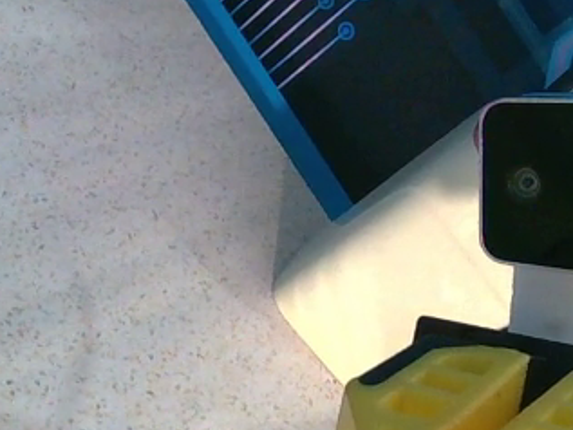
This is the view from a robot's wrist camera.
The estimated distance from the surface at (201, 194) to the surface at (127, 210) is 7.8 cm.
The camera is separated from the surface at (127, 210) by 48.4 cm.
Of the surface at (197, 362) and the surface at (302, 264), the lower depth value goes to the surface at (197, 362).
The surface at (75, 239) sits 44.0 cm from the camera.
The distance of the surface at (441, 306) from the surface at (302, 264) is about 11.4 cm.
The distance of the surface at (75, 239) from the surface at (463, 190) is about 24.1 cm.
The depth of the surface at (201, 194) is 54.9 cm.
